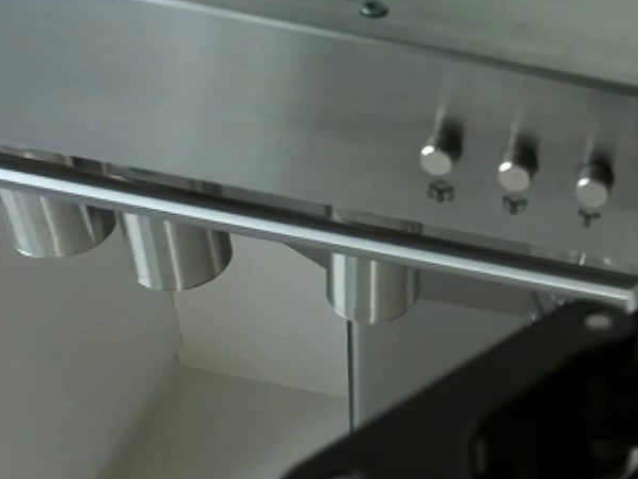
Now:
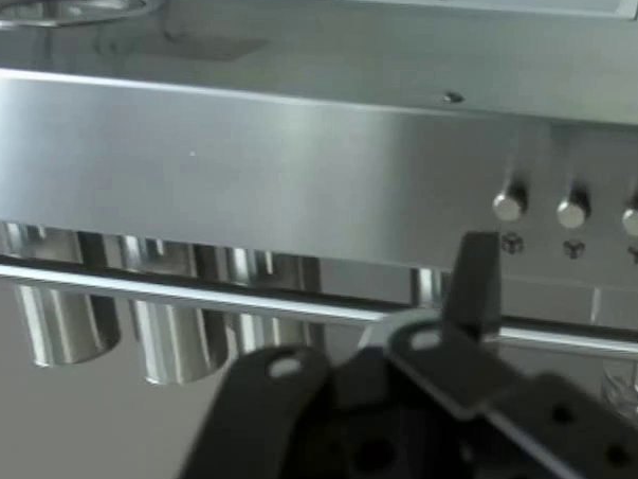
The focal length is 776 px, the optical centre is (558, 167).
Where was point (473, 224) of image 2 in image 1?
[395, 172]
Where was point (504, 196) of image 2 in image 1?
[433, 147]
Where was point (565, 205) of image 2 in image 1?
[508, 165]
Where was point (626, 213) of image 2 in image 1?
[581, 181]
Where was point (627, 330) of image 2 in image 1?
[568, 265]
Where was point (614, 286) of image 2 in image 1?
[557, 245]
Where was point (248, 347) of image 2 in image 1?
[138, 236]
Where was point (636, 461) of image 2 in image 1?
on the gripper
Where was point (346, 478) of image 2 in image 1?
on the gripper
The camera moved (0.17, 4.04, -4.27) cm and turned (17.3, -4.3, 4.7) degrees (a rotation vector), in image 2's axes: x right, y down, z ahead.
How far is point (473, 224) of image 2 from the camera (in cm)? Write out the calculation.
Match in image 1: (395, 172)
Lens distortion: small
With the camera's turn undone = (395, 172) rotated by (-17.3, 4.3, -4.7) degrees = (459, 424)
Shift in y = 424 - 224 = 200 px
Pixels from centre = 424 - 167 = 257 px
Depth = (focal length · move down - pixels from centre · move ahead) / shift = (776 · 4.04 - 257 · (-4.27)) / 200 = (3135.04 - (-1097.39)) / 200 = 4232.43 / 200 = 21.2 cm
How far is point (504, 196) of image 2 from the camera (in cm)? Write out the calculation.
Match in image 1: (433, 147)
Lens distortion: small
With the camera's turn undone = (433, 147) rotated by (-17.3, 4.3, -4.7) degrees = (497, 394)
Shift in y = 394 - 196 = 198 px
Pixels from centre = 394 - 167 = 227 px
Depth = (focal length · move down - pixels from centre · move ahead) / shift = (776 · 4.04 - 227 · (-4.27)) / 198 = (3135.04 - (-969.29)) / 198 = 4104.33 / 198 = 20.7 cm
